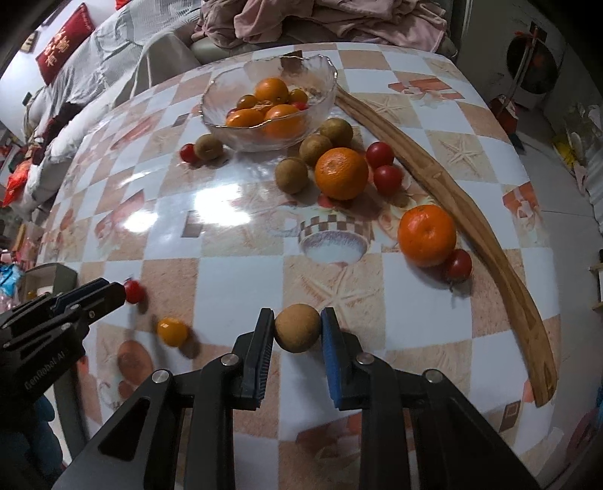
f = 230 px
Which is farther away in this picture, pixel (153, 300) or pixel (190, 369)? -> Pixel (153, 300).
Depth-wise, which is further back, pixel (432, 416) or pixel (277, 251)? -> Pixel (277, 251).
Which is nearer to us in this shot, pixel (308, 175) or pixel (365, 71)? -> Pixel (308, 175).
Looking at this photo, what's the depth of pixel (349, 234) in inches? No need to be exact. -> ~6 inches.
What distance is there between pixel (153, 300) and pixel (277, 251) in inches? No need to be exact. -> ~4 inches.
